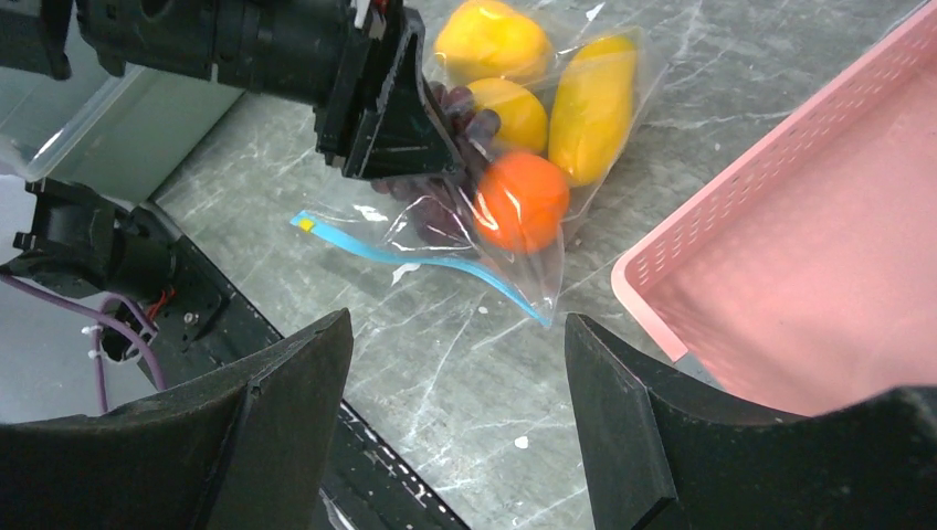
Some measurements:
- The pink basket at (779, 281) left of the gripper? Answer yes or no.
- No
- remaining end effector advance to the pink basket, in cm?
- Approximately 12.3cm
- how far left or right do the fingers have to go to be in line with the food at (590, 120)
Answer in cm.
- Right: 9.0cm
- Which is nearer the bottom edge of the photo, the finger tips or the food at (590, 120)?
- The finger tips
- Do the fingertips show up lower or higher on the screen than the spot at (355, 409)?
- Higher
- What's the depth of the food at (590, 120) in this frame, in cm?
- Approximately 35.9cm
